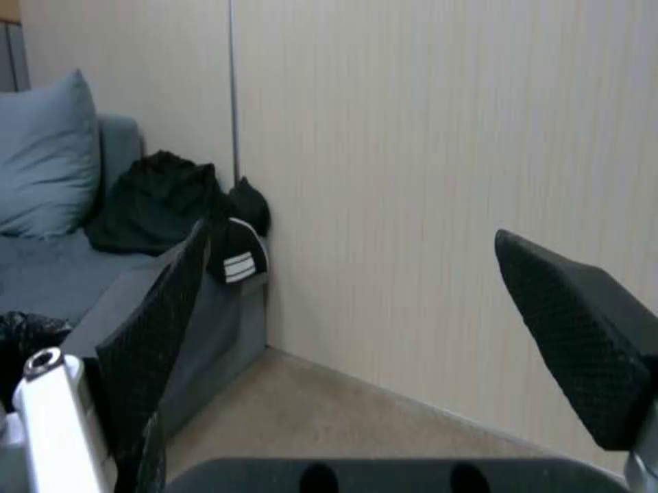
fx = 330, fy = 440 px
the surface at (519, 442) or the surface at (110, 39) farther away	the surface at (110, 39)
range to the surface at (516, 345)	715mm
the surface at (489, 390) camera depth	755mm
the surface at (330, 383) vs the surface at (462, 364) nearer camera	the surface at (462, 364)
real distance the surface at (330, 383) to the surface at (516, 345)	461mm
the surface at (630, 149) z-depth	580mm
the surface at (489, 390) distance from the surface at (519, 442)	102mm
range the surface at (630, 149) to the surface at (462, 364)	442mm
